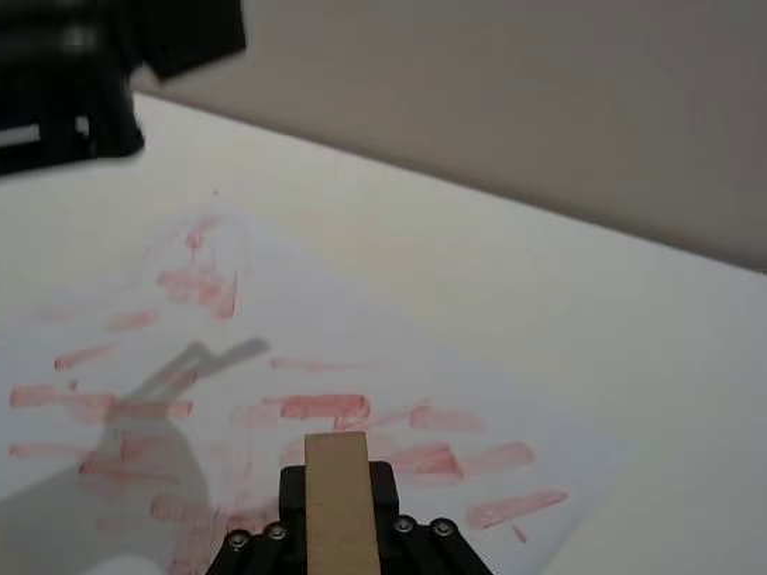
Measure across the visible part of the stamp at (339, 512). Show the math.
True span ≈ 1.7 cm
Endpoints: (306, 514), (372, 511)
Span in the image = √((372 − 306)² + (514 − 511)²) = 66 px
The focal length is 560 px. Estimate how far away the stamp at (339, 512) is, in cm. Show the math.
Distance = focal length × true span ÷ span in the image = 560 × 1.7 ÷ 66 = 14.4 cm
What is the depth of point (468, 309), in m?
0.307
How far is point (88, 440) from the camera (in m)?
0.262
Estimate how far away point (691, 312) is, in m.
0.295
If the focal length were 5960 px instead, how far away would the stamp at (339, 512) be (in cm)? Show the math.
Distance = focal length × true span ÷ span in the image = 5960 × 1.7 ÷ 66 = 153.5 cm
